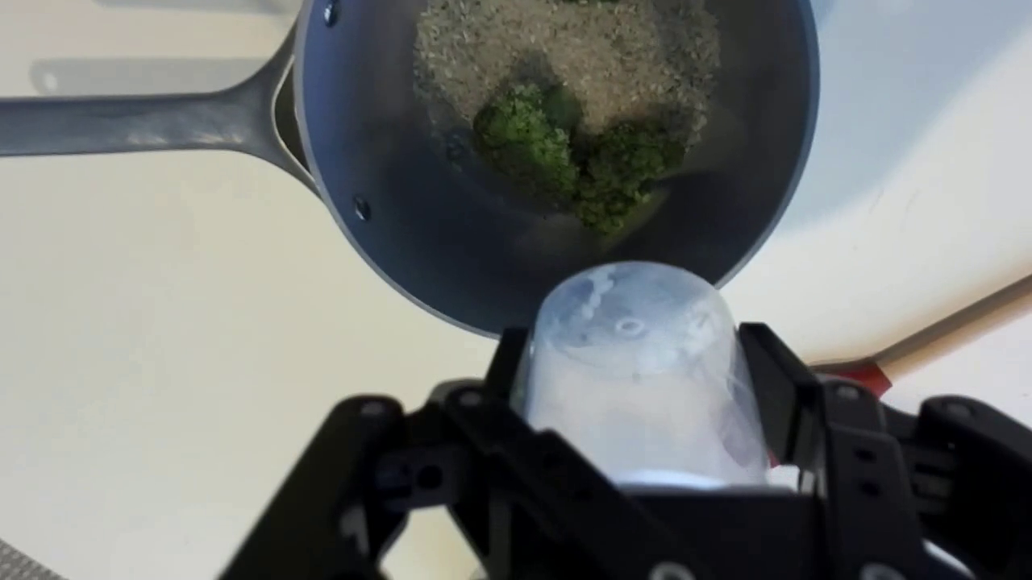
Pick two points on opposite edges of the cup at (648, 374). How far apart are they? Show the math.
Actual size: about 5.6 cm
Opposite edges: (517, 374), (748, 374)
Size in the image = 748 - 517 = 231 px
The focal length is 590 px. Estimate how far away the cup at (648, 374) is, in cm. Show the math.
Distance = focal length * actual size / size in the image = 590 * 5.6 / 231 = 14.3 cm
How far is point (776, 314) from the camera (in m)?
0.39
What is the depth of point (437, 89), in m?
0.33
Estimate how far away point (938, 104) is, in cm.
31.8
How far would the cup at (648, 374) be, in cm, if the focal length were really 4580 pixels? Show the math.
Distance = focal length * actual size / size in the image = 4580 * 5.6 / 231 = 111.0 cm
